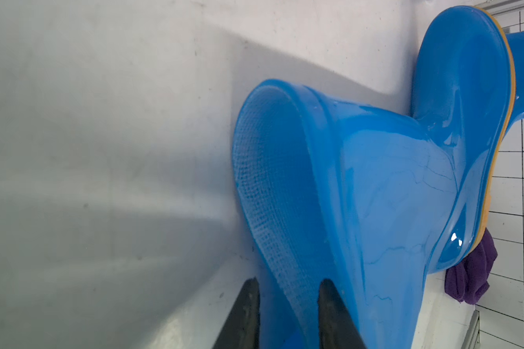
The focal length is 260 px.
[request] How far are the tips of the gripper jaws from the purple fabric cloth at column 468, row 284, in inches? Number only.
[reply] 17
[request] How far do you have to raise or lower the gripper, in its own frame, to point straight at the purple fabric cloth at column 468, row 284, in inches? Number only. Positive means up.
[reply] -11
